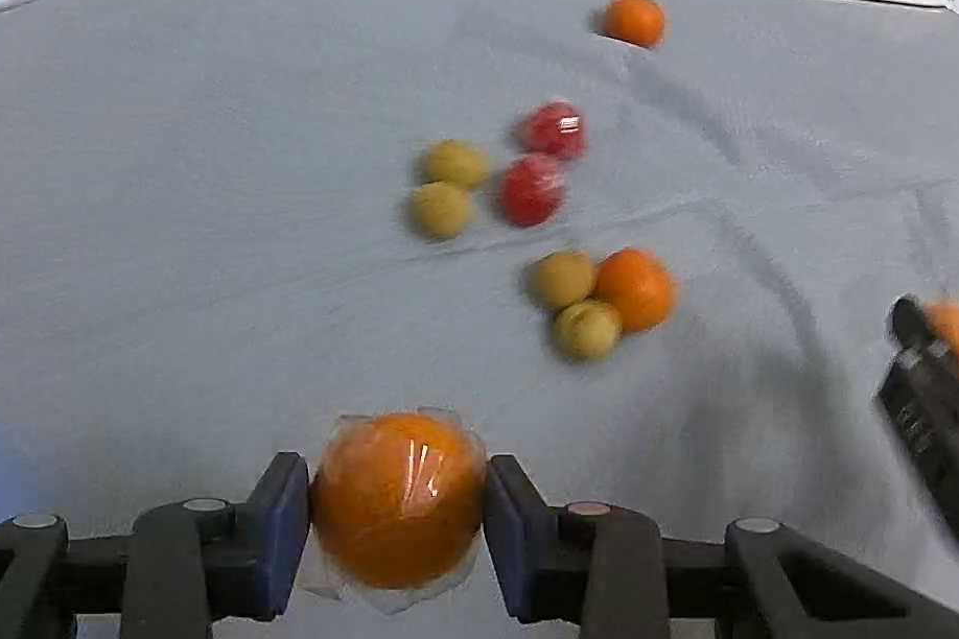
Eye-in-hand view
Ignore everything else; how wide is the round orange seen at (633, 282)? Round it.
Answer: about 4 centimeters
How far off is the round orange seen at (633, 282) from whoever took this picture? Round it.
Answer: about 33 centimeters
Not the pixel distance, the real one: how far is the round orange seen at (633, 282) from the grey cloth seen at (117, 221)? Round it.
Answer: about 23 centimeters
